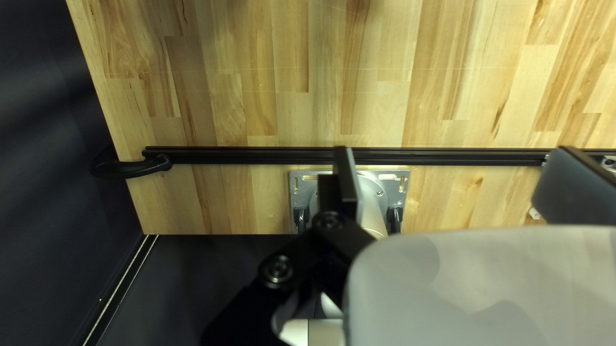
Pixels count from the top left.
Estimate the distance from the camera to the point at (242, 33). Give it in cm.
42.8 cm
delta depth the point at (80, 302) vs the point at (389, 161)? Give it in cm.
12.5 cm
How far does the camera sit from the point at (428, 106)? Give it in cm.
47.5 cm
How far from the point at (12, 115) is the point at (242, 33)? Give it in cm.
32.1 cm
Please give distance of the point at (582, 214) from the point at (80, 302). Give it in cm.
76.9 cm
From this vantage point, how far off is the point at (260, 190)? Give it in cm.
55.4 cm
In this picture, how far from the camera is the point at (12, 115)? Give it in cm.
44.4 cm
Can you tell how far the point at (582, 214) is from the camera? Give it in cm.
12.3 cm
